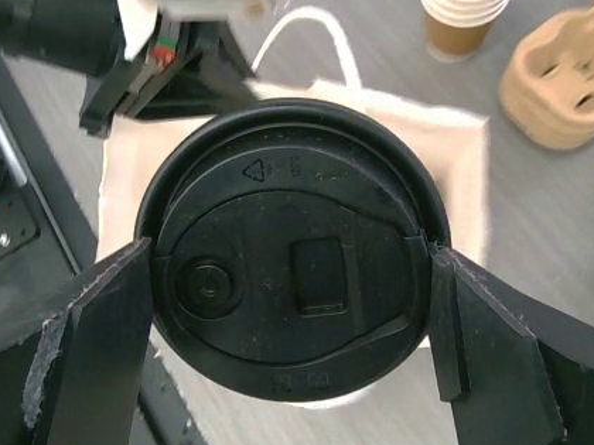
i need the depth for pixel (183, 191)
(in centimetres) Leave out the unit.
Answer:
14.1
Not the pixel distance, the real one: how far is pixel (432, 242) from pixel (482, 82)? (in centimetres) Leave out the unit.
Answer:
51.9
How far apart are pixel (286, 139) and pixel (355, 69) in real space, point to point? (in centimetres) Leave out the unit.
Answer:
52.1
which of pixel (355, 69) and pixel (432, 242) does the camera see from farther away
Answer:
pixel (355, 69)
Compute the depth of pixel (228, 247) in camera coordinates. (in centimetres) Leave out the unit.
Answer:
14.2
How far off is pixel (286, 139) from whoever took this picture? (in centimetres) Leave out the unit.
Answer:
13.7
How far back from the lens is pixel (570, 177)? (in centimetres) Leave out the unit.
Answer:
56.8
